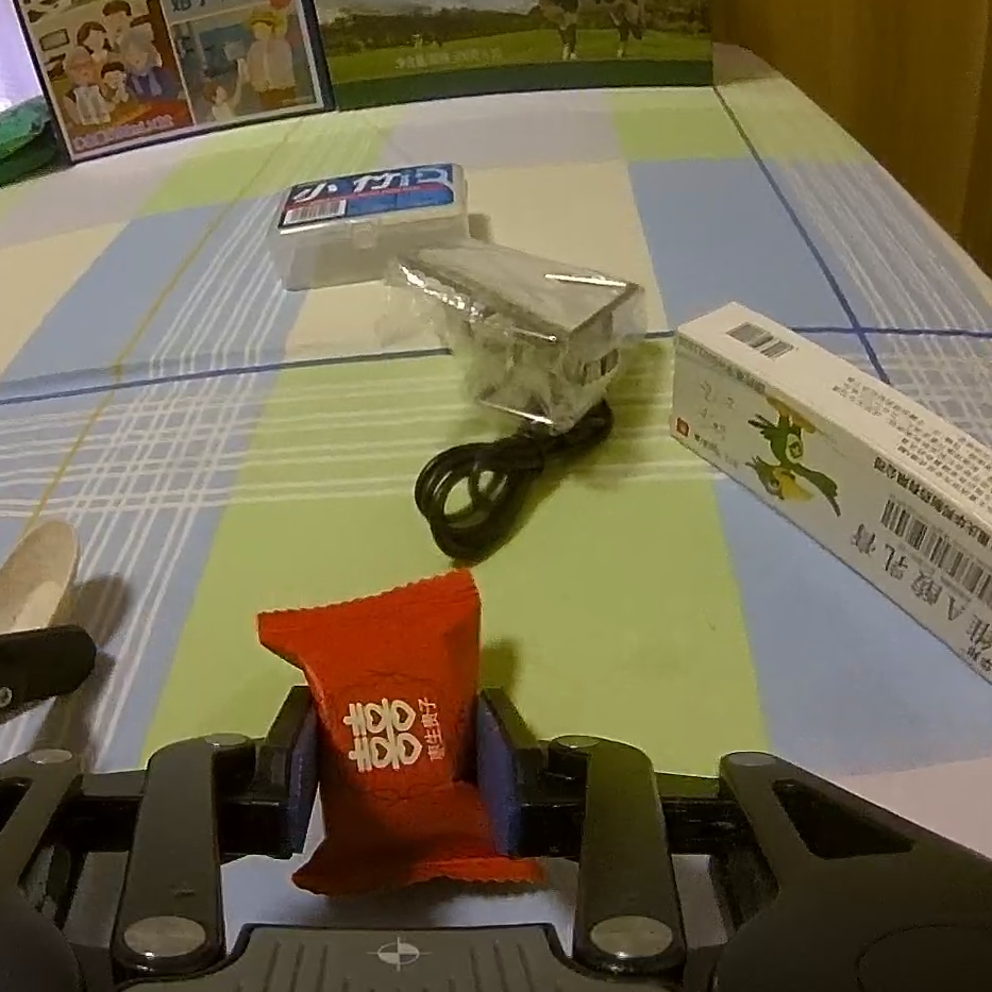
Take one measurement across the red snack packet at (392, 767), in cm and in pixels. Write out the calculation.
True size ≈ 5.2 cm
Endpoints: (356, 599), (418, 882)
Apparent size = √((418 - 356)² + (882 - 599)²) = 290 px
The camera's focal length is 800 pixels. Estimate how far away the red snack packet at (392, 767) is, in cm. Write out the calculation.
Depth = focal length × true size / apparent size = 800 × 5.2 / 290 = 14.3 cm
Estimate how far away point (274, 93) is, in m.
0.519
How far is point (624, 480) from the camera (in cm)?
22.6
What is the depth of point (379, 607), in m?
0.144
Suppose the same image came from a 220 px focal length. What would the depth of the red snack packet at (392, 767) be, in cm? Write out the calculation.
Depth = focal length × true size / apparent size = 220 × 5.2 / 290 = 3.9 cm
